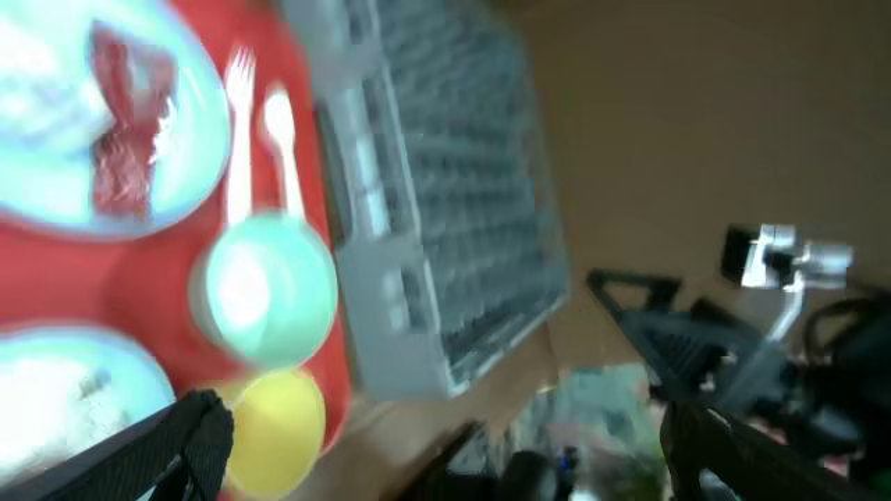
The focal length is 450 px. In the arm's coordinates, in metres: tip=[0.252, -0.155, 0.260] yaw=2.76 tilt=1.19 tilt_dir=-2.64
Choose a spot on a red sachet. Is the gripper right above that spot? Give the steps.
Red sachet: at (134, 70)
Spot straight below the gripper: (0, 408)
Gap right in the image ≈ 0.008 m
Gap up in the image ≈ 0.221 m
Image right, in the arm's axes = (cos(yaw), sin(yaw)) = (cos(2.76), sin(2.76)) = (-0.928, 0.372)
Image up, in the arm's axes = (-sin(yaw), cos(yaw)) = (-0.372, -0.928)
Move = gap right × image right + gap up × image up = 0.008 × (-0.928, 0.372) + 0.221 × (-0.372, -0.928) = (-0.090, -0.202) m
New position = tip + move = (0.252, -0.155) + (-0.090, -0.202) = (0.162, -0.357) m
Distance to move = √((-0.090)² + (-0.202)²) = 0.221 m
Lined up (within 0.02 m)? 0.221 ≥ 0.02, so no
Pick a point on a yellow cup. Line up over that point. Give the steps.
Yellow cup: at (273, 402)
Spot straight below the gripper: (0, 408)
Gap right in the image ≈ 0.110 m
Gap up in the image ≈ 0.005 m
Image right, in the arm's axes = (cos(yaw), sin(yaw)) = (cos(2.76), sin(2.76)) = (-0.928, 0.372)
Image up, in the arm's axes = (-sin(yaw), cos(yaw)) = (-0.372, -0.928)
Move = gap right × image right + gap up × image up = 0.110 × (-0.928, 0.372) + 0.005 × (-0.372, -0.928) = (-0.104, 0.036) m
New position = tip + move = (0.252, -0.155) + (-0.104, 0.036) = (0.148, -0.119) m
Distance to move = √((-0.104)² + 0.036²) = 0.110 m
Lined up before moving (within 0.02 m)? 0.110 ≥ 0.02, so no
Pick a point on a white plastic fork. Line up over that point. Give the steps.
White plastic fork: at (242, 64)
Spot straight below the gripper: (0, 408)
Gap right in the image ≈ 0.086 m
Gap up in the image ≈ 0.289 m
Image right, in the arm's axes = (cos(yaw), sin(yaw)) = (cos(2.76), sin(2.76)) = (-0.928, 0.372)
Image up, in the arm's axes = (-sin(yaw), cos(yaw)) = (-0.372, -0.928)
Move = gap right × image right + gap up × image up = 0.086 × (-0.928, 0.372) + 0.289 × (-0.372, -0.928) = (-0.187, -0.236) m
New position = tip + move = (0.252, -0.155) + (-0.187, -0.236) = (0.065, -0.391) m
Distance to move = √((-0.187)² + (-0.236)²) = 0.301 m
Lined up before moving (within 0.02 m)? 0.301 ≥ 0.02, so no
